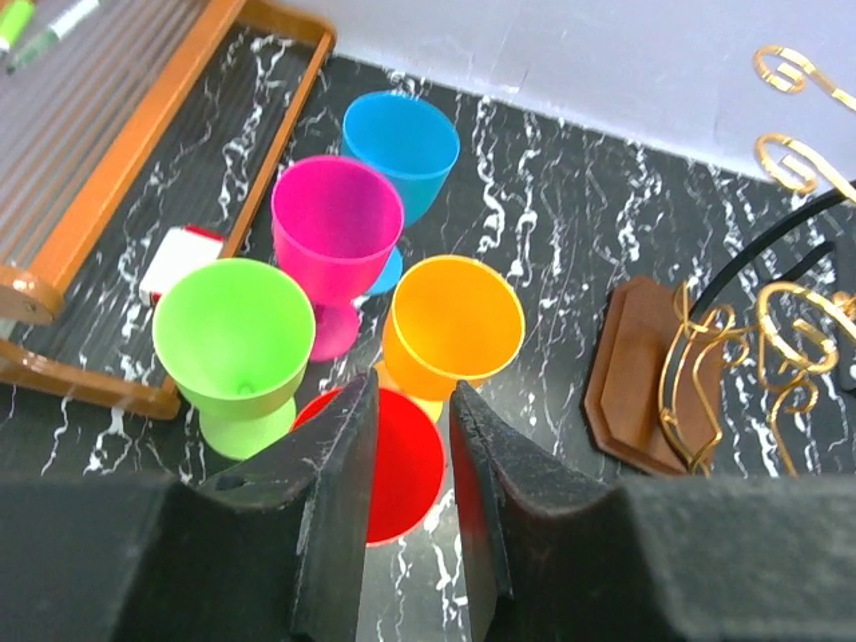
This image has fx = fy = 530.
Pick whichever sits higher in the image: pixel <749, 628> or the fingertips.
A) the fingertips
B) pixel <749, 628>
A
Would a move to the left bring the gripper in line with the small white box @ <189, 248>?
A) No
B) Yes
B
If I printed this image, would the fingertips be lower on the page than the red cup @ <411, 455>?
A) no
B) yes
A
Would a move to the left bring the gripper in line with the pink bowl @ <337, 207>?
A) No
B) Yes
B
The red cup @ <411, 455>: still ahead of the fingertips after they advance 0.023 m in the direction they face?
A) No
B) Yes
B
